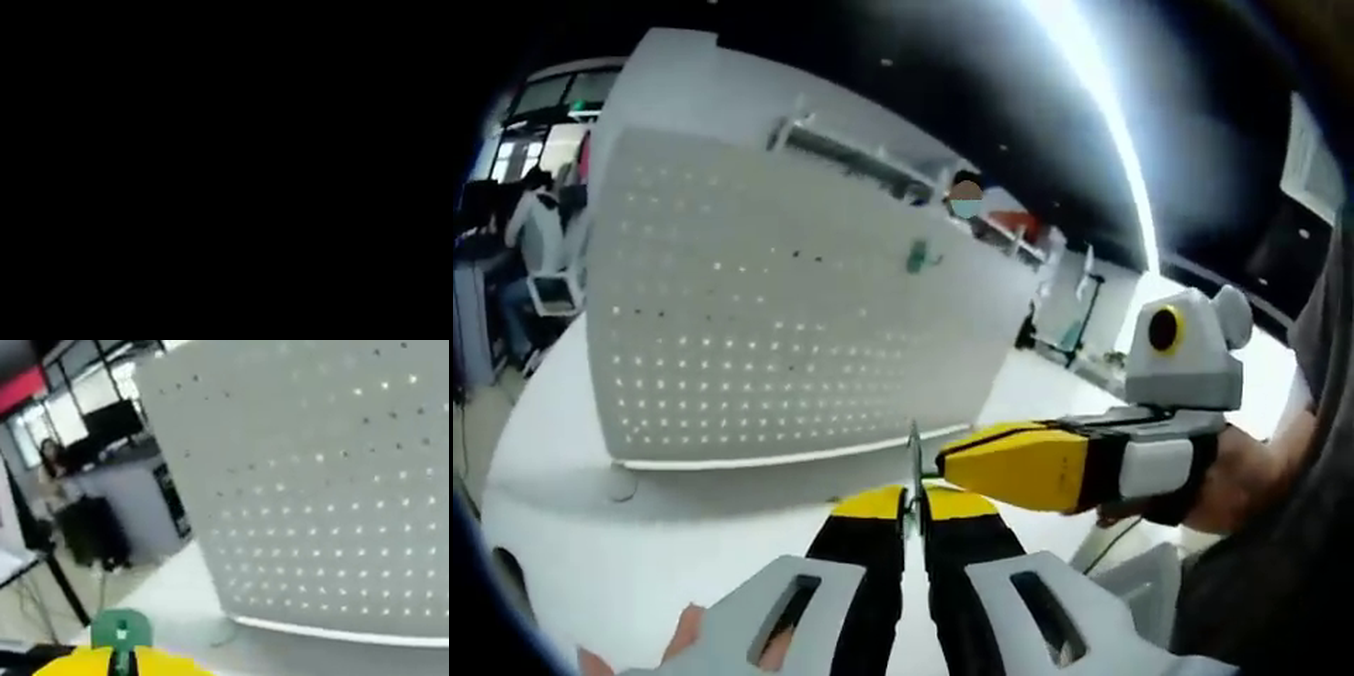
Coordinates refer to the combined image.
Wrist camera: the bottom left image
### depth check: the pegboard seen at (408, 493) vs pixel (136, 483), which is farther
Pixel (136, 483)

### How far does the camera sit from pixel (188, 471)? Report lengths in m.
Approximately 0.404 m

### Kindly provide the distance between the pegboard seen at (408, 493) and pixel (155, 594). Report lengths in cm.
Approximately 48.8 cm

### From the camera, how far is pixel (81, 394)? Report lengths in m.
Approximately 4.798 m

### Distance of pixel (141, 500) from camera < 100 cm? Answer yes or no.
No

